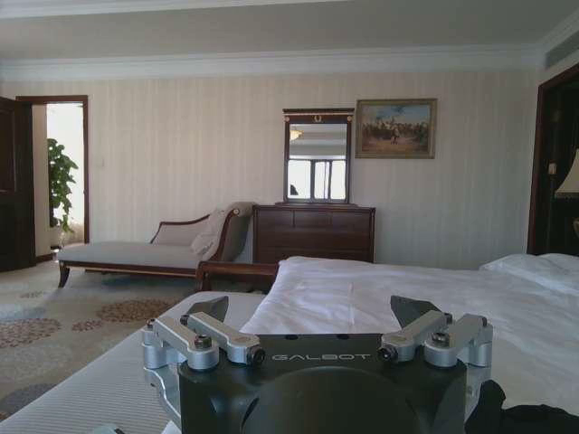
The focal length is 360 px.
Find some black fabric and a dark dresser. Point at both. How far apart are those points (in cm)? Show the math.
Black fabric: at (489, 419), depth ~ 45.6 cm
Dark dresser: at (308, 230), depth ~ 335.2 cm
Offset in the image plane ~ 19.5 cm
Depth offset = 335.2 - 45.6 = 289.6 cm
Distance = sqrt(offset in the image plane**2 + depth offset**2) = sqrt(19.5**2 + 289.6**2) = 290.3 cm
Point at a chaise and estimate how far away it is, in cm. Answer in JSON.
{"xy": [213, 237], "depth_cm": 332.1}
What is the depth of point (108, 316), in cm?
271.6
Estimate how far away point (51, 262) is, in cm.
458.7
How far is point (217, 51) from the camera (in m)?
3.707
